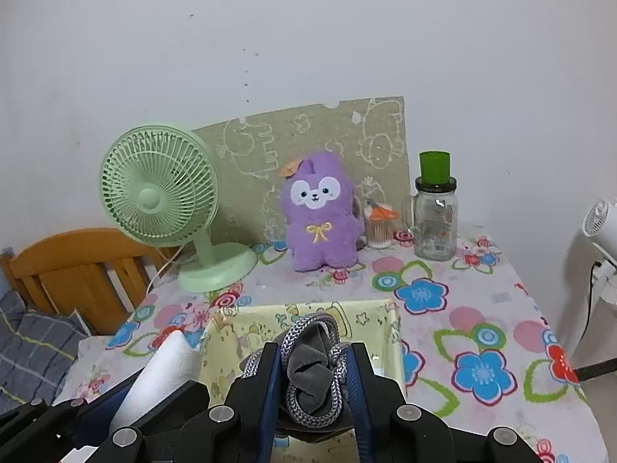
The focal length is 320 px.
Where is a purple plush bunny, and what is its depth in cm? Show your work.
Pixel: (317, 199)
Opposite edges: (286, 216), (352, 206)
Span in pixels = √((352 - 286)² + (216 - 206)²) = 67 px
Physical span ≈ 12.3 cm
Depth = focal length × physical span / span in pixels = 320 × 12.3 / 67 = 58.7 cm
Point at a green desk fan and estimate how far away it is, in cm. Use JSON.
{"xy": [159, 180], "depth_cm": 42.6}
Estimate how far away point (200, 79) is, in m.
0.538
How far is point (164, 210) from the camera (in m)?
0.454
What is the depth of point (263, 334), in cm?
35.2
